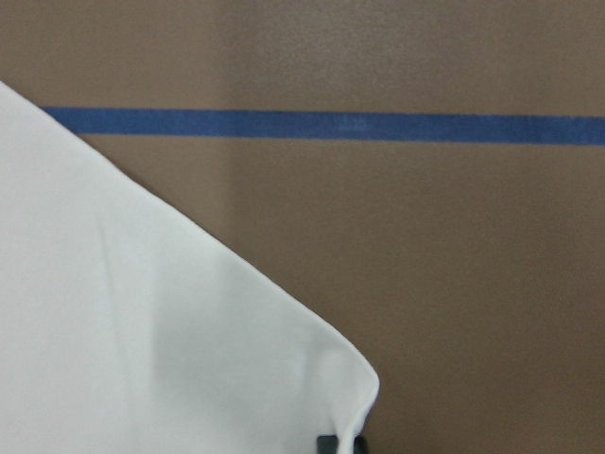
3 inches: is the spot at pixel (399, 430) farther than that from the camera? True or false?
True.
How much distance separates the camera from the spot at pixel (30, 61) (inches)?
6.5 inches.
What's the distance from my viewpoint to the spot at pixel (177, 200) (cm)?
16.1 centimetres.
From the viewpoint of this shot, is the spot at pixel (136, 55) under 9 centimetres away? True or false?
False.
